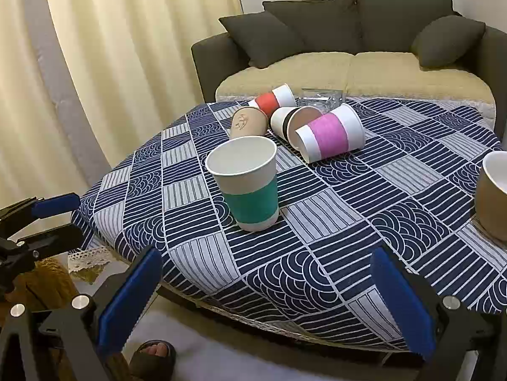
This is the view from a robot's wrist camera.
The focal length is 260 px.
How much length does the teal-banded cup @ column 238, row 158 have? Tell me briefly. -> Judging from the image, the teal-banded cup @ column 238, row 158 is about 10.5 cm long.
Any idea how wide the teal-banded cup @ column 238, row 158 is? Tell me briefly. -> The teal-banded cup @ column 238, row 158 measures 6.1 cm across.
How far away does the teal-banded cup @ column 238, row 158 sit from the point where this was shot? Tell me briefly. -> Measured from the camera, the teal-banded cup @ column 238, row 158 is 27.2 cm away.
